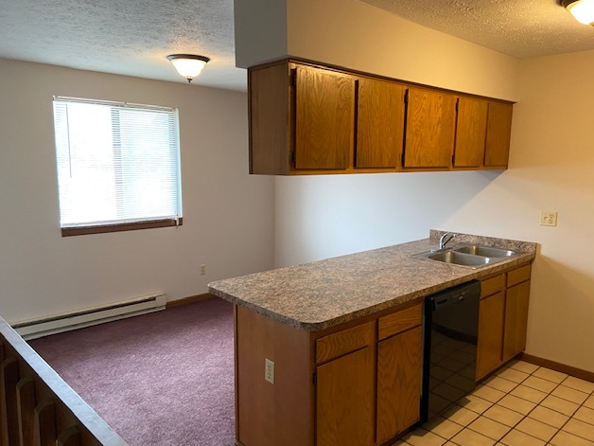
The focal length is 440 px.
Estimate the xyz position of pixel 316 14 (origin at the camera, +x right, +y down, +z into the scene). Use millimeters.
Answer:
(92, -993, 2079)

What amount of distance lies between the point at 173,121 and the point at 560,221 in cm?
379

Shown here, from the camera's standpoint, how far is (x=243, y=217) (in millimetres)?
5467

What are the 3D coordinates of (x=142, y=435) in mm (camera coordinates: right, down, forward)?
(-920, 1261, 2598)

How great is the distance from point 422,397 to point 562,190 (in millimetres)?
1917

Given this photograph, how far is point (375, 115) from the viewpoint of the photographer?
2513mm

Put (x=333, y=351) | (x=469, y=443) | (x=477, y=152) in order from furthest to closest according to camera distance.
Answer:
(x=477, y=152)
(x=469, y=443)
(x=333, y=351)

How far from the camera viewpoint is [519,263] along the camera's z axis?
10.8ft

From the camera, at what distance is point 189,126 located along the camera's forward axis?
4830mm

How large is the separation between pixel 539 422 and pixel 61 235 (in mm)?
4103

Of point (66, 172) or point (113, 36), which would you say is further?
point (66, 172)

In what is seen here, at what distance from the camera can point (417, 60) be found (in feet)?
8.68

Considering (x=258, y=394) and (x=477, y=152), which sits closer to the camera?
(x=258, y=394)

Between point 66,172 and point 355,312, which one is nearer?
point 355,312

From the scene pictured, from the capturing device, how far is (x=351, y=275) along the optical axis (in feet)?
8.88

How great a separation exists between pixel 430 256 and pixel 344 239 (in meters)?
1.63

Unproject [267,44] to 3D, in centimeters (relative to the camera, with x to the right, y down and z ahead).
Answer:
(-14, -85, 208)

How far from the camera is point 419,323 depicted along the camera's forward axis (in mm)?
2498

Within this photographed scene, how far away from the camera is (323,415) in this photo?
2.02 m

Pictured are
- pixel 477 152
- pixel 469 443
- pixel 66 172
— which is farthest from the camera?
pixel 66 172

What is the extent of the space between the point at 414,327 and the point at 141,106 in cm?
350

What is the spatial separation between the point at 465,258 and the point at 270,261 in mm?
2994

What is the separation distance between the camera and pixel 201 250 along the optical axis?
16.7 feet
